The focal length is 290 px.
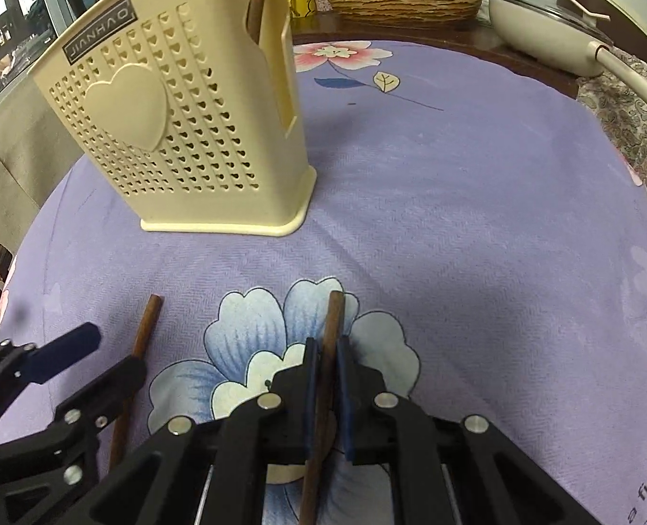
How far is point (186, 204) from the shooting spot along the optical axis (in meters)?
0.160

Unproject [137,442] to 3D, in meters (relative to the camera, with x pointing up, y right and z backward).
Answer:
(-0.093, -0.099, -0.109)

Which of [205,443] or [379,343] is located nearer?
[205,443]

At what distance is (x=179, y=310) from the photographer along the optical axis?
0.150 metres

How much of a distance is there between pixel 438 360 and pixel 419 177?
0.378ft

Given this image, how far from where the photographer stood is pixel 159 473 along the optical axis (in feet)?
0.153

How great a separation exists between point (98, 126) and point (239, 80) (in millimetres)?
89

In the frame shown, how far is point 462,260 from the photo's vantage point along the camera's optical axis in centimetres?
13.7

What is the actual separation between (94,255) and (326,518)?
24.5 cm

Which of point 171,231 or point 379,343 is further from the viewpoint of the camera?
point 171,231

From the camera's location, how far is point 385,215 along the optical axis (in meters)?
0.162

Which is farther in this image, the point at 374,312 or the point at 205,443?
the point at 374,312

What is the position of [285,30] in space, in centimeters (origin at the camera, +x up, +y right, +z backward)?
(11.0, -1.8, -10.5)

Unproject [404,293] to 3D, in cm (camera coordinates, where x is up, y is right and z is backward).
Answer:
(-1.4, 3.8, -13.3)

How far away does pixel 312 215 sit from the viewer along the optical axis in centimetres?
17.2

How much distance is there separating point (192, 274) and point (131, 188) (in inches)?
2.85

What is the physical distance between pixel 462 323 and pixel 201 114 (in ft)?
0.475

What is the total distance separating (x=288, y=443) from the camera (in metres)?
0.065

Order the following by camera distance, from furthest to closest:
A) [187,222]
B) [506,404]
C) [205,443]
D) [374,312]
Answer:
[187,222]
[374,312]
[506,404]
[205,443]

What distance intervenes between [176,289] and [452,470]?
0.533 feet

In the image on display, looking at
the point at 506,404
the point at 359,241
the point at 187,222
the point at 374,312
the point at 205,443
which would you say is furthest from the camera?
the point at 187,222

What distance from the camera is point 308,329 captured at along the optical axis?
0.133 metres

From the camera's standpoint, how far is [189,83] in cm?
8.9
